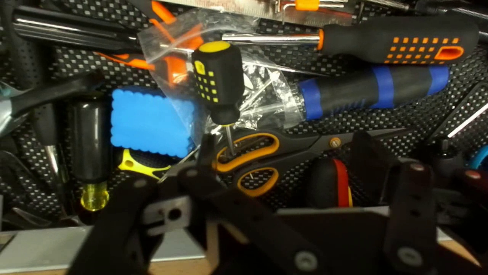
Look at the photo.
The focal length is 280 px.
The span of the blue-banded handle along its longest direction is 4.2 inches.
For the blue-banded handle, the width is 1.3 inches.
Between the stubby black screwdriver and the blue block, the one lying at greater depth is the blue block.
